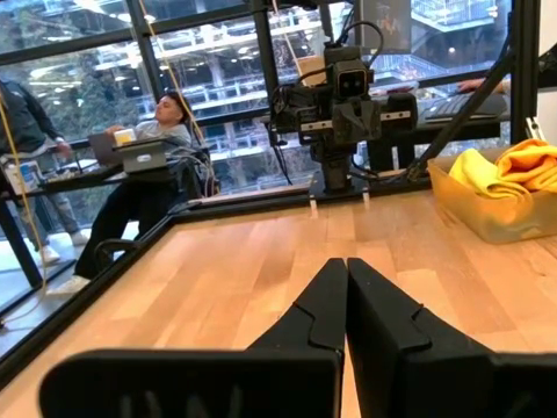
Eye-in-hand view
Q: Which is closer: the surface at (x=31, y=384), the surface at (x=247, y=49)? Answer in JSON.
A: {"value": "surface at (x=31, y=384)"}
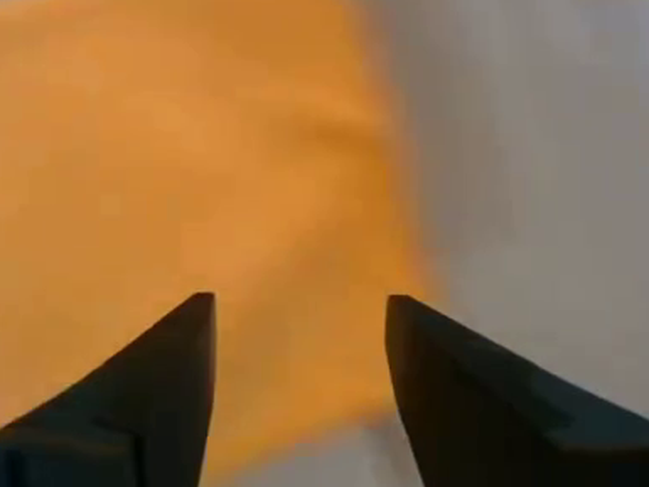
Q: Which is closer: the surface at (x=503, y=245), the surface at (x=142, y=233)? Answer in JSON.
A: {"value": "surface at (x=142, y=233)"}
